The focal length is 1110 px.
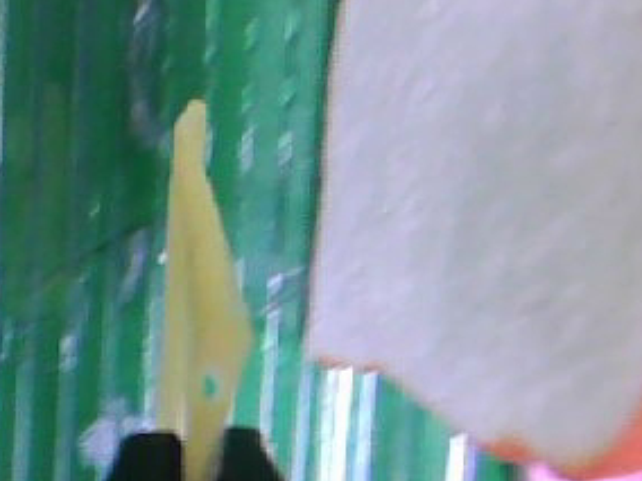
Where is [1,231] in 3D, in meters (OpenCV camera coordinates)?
(-0.081, -0.002, 0.276)

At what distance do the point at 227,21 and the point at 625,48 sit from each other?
0.390 feet

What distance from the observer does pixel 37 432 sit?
0.948ft

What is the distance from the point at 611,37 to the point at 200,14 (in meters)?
0.118

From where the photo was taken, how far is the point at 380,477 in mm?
325

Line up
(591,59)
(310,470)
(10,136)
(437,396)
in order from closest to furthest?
(591,59) → (437,396) → (10,136) → (310,470)

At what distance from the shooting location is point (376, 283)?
0.889ft

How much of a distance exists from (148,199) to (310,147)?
46 mm

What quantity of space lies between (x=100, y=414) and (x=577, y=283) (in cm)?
14.1

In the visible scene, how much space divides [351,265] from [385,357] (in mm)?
27

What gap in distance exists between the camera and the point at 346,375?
31.7 centimetres

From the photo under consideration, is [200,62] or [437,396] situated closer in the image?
[437,396]

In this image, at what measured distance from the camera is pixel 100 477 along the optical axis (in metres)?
0.297

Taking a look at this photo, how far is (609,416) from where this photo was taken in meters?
0.199

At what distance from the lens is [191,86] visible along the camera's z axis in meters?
0.286

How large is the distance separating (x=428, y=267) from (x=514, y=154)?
0.125ft

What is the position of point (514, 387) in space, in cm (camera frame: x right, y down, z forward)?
(3.7, 2.8, 22.3)

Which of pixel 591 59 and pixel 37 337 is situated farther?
pixel 37 337

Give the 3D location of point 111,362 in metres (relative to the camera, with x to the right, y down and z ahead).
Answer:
(-0.055, 0.032, 0.292)

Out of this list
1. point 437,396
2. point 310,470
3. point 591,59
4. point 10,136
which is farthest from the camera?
point 310,470

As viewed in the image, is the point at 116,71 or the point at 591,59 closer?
the point at 591,59

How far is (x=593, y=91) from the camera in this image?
20.4cm

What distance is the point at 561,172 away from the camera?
21.1 cm
